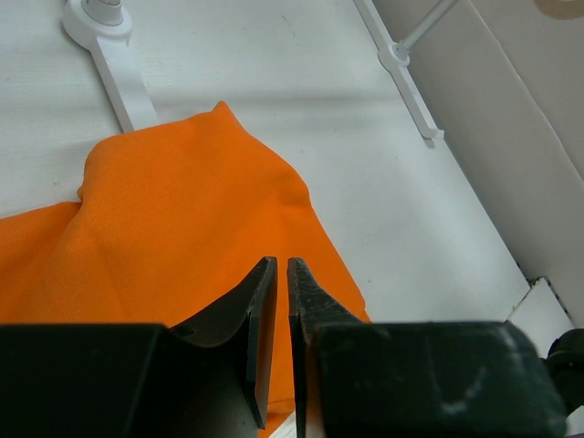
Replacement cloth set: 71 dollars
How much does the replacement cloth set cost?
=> 71 dollars
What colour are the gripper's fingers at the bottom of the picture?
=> Black
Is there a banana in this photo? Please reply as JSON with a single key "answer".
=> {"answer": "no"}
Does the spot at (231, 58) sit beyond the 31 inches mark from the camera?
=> Nope
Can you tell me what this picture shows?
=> A black gripper is held over a crumpled piece of bright orange cloth on a pale surface, with white metal stands nearby.
